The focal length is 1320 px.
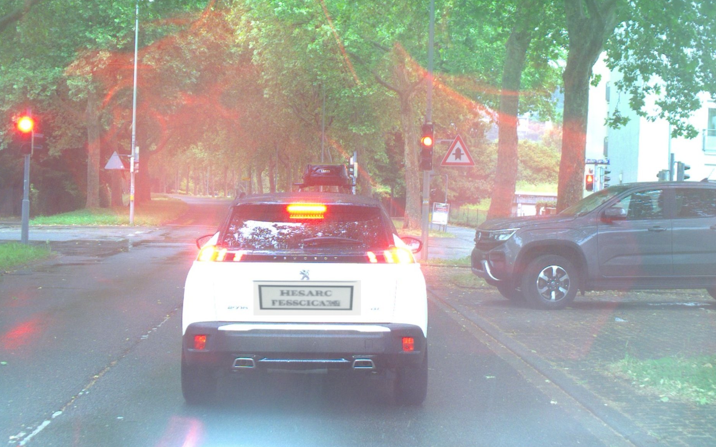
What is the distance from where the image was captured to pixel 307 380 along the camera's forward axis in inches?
354

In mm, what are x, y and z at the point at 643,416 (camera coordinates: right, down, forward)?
(1990, 1331, 9188)

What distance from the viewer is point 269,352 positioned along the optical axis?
29.3 feet

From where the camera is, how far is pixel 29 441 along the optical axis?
818 cm

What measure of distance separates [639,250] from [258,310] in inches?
411

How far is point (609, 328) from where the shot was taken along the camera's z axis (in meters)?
15.9

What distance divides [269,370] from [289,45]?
140ft

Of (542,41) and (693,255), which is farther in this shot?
(542,41)

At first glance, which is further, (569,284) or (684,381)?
(569,284)

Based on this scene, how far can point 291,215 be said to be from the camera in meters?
9.15

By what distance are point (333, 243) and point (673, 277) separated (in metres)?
10.5

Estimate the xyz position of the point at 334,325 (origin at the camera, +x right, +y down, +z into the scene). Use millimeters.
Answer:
(-157, 687, 8930)

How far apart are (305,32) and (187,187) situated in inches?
1577

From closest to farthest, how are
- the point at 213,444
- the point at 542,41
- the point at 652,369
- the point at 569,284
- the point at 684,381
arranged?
the point at 213,444 → the point at 684,381 → the point at 652,369 → the point at 569,284 → the point at 542,41

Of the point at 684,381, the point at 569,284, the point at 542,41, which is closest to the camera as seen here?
the point at 684,381

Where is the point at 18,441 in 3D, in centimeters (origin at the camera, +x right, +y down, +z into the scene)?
(-209, 134, 812)

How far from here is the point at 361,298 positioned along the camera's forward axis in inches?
353

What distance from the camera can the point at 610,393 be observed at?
10393mm

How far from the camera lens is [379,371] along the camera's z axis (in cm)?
896

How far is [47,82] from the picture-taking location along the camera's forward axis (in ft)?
187

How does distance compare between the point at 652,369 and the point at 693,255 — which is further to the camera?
the point at 693,255

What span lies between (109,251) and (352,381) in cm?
186

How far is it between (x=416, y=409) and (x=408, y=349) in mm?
413
